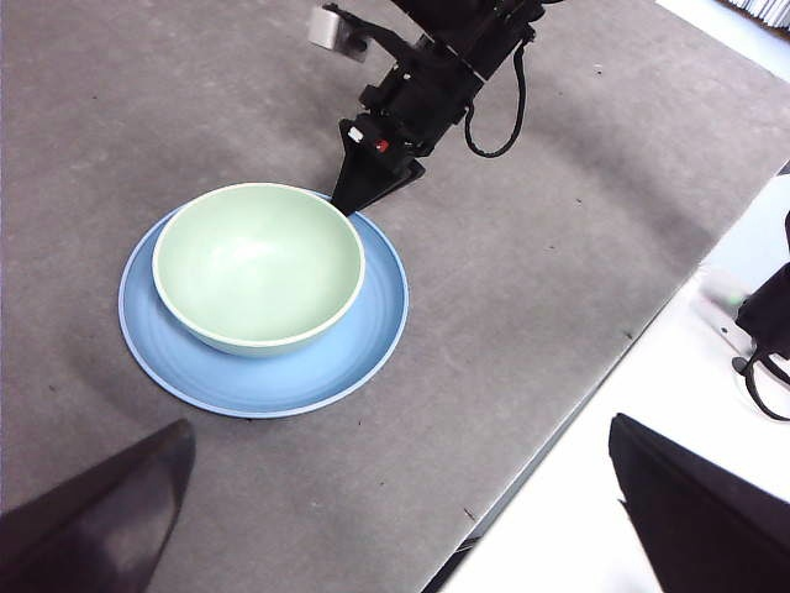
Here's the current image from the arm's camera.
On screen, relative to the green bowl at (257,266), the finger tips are lower.
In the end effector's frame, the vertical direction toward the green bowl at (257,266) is down.
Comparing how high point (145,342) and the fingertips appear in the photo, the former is higher.
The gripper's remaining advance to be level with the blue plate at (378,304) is 0.30 m.
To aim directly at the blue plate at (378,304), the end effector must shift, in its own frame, down.
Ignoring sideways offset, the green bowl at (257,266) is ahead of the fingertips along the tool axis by 0.32 m.
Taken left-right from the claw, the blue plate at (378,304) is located 0.02 m to the left.
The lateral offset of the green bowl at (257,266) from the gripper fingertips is 0.12 m to the left.
